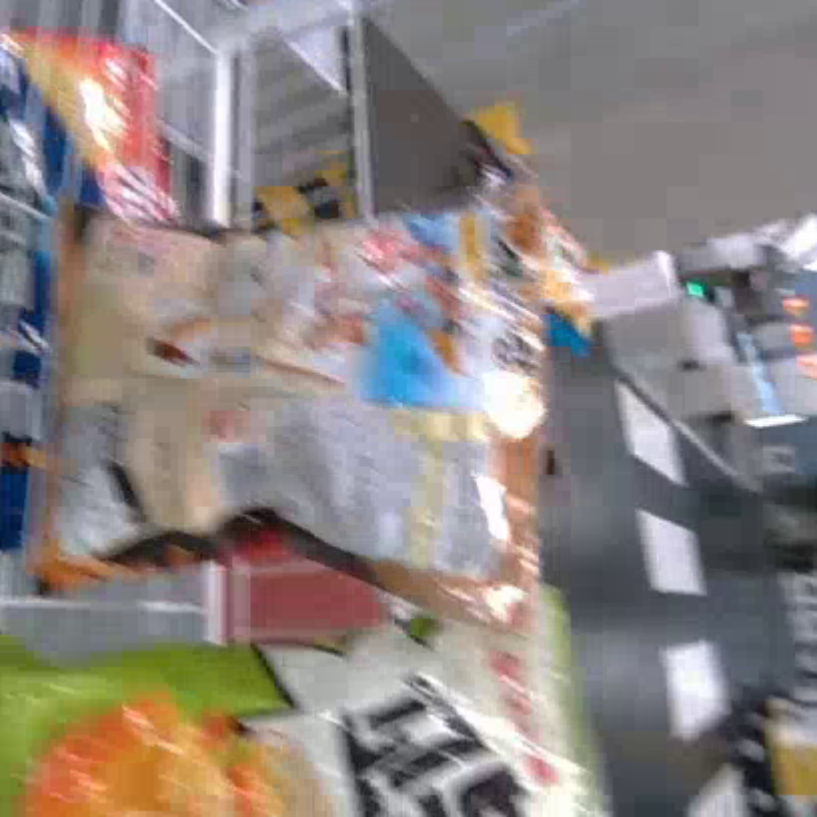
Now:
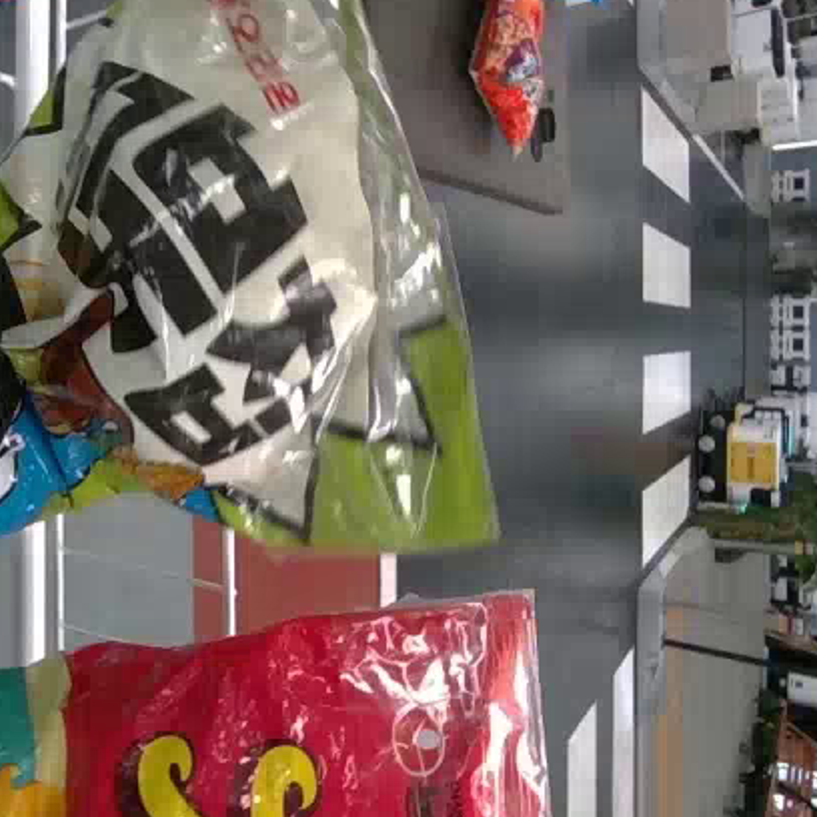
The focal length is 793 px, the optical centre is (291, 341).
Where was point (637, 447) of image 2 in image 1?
[673, 755]
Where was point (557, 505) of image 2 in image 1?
out of view
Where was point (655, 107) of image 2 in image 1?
[634, 400]
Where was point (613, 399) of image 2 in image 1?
[640, 699]
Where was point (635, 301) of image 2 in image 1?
[646, 590]
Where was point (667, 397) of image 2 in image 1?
[695, 694]
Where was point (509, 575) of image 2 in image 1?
out of view
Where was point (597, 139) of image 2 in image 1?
[584, 431]
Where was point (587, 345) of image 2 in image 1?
[604, 642]
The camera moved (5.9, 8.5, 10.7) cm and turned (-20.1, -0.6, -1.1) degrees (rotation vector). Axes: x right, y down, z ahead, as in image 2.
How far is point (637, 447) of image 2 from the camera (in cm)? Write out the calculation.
Match in image 1: (673, 755)
Lens distortion: small
Without the rotation = (673, 755) rotated by (20.1, 0.6, 1.1) degrees = (637, 452)
Disparity in y = 452 - 447 = 5 px, too small to triangulate
Estimated depth ~ 514.3 cm
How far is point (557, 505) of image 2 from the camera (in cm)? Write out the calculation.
Match in image 1: out of view, so can't triangulate
Estimated depth ~ 390.7 cm
